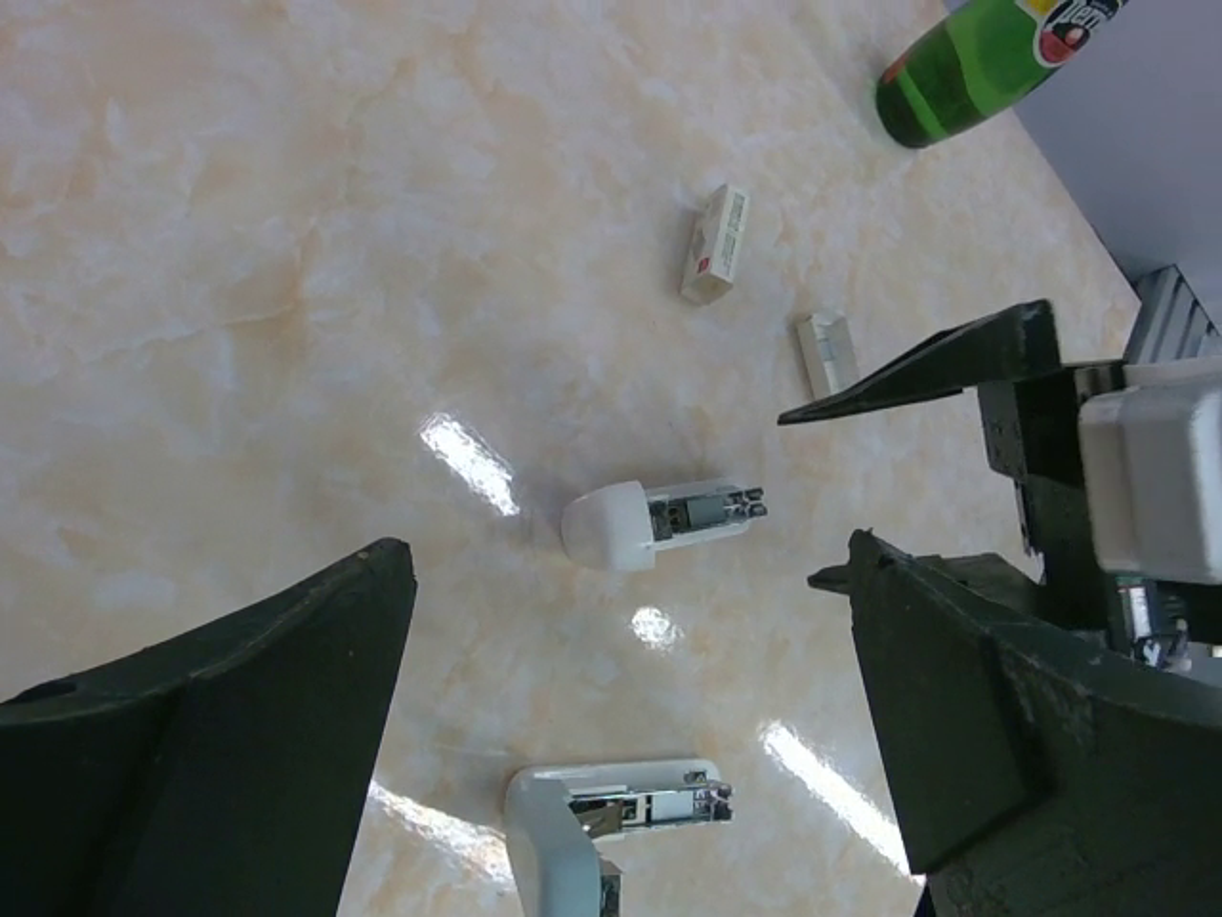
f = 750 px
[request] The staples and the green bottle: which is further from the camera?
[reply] The green bottle.
